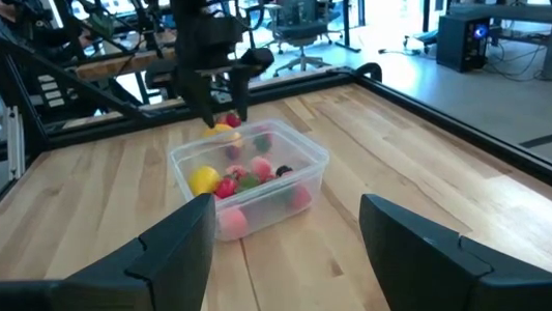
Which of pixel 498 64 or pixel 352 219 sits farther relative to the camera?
pixel 498 64

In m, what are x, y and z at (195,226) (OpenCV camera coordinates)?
(-0.019, 0.017, 0.080)

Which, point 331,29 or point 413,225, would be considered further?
point 331,29

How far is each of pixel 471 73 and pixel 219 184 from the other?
3.228 meters

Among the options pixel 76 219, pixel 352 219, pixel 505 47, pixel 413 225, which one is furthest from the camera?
pixel 505 47

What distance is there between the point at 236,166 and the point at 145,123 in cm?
36.8

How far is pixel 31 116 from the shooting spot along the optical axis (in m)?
0.674

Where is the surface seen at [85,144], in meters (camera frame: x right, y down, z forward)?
(-0.413, -0.024, 0.712)

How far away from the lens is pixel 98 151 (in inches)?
26.22

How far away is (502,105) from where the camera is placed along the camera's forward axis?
2320 mm

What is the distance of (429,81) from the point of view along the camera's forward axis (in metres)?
2.943

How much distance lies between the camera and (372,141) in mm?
548

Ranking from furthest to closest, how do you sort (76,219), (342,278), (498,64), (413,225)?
1. (498,64)
2. (76,219)
3. (342,278)
4. (413,225)

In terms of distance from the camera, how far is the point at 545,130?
1.950 metres

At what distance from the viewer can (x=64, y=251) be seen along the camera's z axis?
39.8 cm

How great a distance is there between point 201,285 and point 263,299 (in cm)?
23.9

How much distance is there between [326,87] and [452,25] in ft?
9.404

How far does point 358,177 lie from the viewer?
0.461 m

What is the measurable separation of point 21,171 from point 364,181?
2.045 feet

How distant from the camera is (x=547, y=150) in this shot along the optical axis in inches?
70.14

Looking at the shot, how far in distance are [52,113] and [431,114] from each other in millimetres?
1493

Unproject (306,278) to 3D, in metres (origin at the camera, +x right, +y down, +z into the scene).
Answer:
(0.028, 0.116, 0.320)
